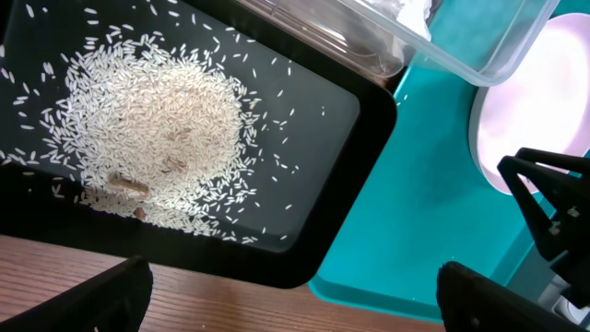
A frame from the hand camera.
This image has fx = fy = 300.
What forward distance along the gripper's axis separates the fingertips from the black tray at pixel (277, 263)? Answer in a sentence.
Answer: Ignoring sideways offset, the black tray at pixel (277, 263) is ahead of the fingertips along the gripper's pointing direction by 14.6 centimeters.
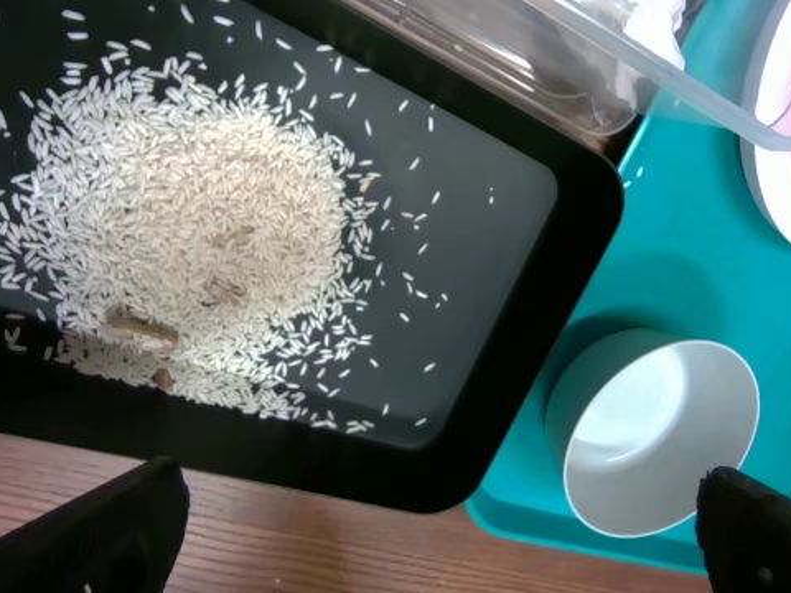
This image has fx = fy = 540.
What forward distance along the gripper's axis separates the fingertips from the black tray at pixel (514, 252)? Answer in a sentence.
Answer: Ignoring sideways offset, the black tray is ahead of the fingertips along the gripper's pointing direction by 18.4 centimeters.
